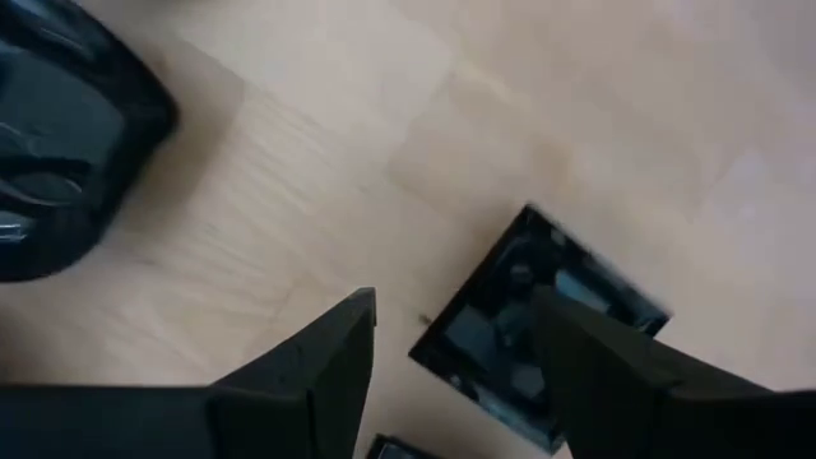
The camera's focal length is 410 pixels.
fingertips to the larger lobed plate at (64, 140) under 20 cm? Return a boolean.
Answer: true
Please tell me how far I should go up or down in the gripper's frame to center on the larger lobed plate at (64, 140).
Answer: up 4.1 cm
